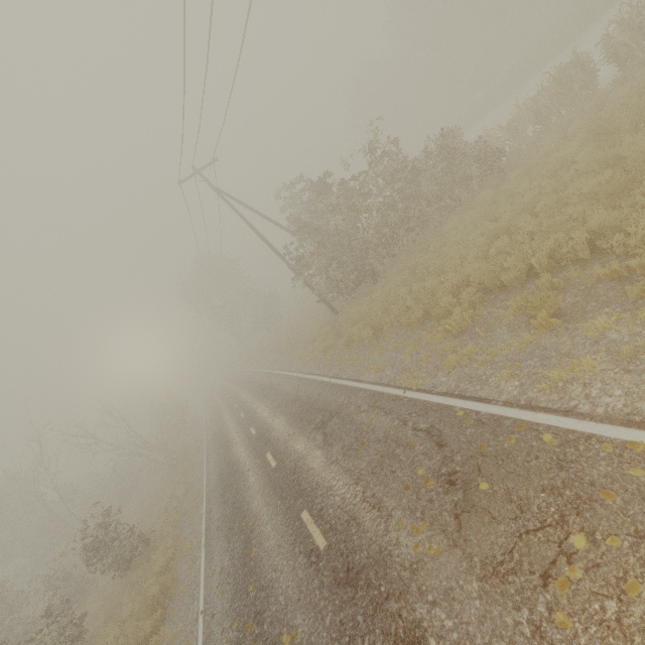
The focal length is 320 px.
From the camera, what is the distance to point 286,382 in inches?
715

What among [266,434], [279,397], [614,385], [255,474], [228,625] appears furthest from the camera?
[279,397]

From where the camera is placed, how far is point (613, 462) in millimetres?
3625

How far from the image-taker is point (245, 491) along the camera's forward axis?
1139 cm

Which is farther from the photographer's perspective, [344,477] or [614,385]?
[344,477]

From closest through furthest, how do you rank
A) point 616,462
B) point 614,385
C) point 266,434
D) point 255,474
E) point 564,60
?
point 616,462, point 614,385, point 255,474, point 266,434, point 564,60

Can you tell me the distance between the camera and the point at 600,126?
9.58 m

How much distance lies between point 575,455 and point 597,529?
0.89 meters

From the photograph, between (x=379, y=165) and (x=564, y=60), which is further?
(x=564, y=60)

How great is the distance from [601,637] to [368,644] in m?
2.78

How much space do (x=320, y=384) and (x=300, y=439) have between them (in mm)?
3037

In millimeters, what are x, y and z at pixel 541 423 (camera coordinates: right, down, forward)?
(3146, 1454, 4629)

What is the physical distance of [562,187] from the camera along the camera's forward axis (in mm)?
8539

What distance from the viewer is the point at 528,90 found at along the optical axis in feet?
84.6

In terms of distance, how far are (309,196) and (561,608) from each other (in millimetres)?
18683

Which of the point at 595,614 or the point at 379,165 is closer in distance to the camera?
the point at 595,614

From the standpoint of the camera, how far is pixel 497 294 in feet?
26.8

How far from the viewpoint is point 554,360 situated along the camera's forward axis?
17.8ft
